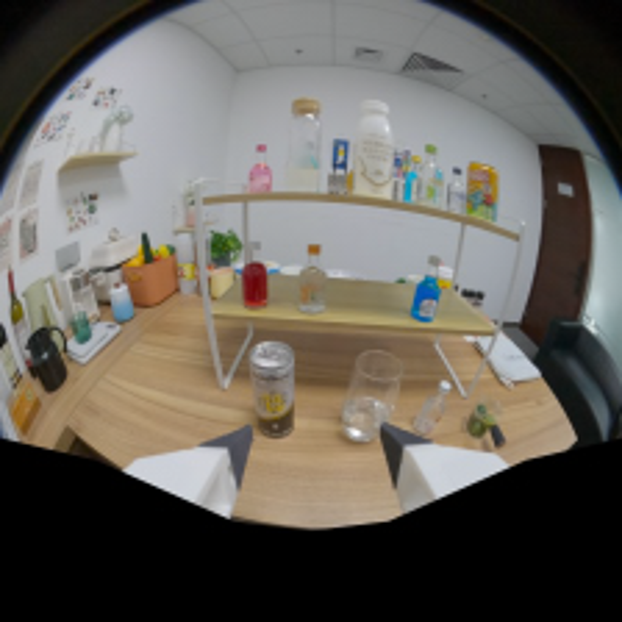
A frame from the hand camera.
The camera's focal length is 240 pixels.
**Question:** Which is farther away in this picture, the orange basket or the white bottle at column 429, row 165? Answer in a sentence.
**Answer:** Of the orange basket and the white bottle at column 429, row 165, the more distant from the viewpoint is the orange basket.

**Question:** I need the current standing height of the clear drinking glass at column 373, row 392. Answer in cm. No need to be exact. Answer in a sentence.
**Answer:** The clear drinking glass at column 373, row 392 stands 13 cm high.

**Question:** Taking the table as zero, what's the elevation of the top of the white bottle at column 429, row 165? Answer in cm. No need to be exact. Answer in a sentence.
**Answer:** The top of the white bottle at column 429, row 165 is 42 cm above the table.

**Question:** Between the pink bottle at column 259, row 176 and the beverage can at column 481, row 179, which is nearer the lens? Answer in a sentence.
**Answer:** Of the two, the beverage can at column 481, row 179 and the pink bottle at column 259, row 176, the one nearest the camera is the beverage can.

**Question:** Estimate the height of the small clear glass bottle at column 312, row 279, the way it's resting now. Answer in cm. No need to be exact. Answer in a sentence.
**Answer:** As it sits, the small clear glass bottle at column 312, row 279 is 25 cm tall.

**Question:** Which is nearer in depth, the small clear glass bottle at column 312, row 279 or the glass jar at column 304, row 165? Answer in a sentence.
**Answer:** Of the two, the small clear glass bottle at column 312, row 279 and the glass jar at column 304, row 165, the one nearest the camera is the glass jar.

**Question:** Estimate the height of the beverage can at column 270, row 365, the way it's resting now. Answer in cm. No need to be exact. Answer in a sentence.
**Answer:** As it sits, the beverage can at column 270, row 365 is 15 cm tall.

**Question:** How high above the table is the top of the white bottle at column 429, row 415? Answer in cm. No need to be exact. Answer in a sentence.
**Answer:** Measured up from the table, the highest point of the white bottle at column 429, row 415 is at 10 cm.

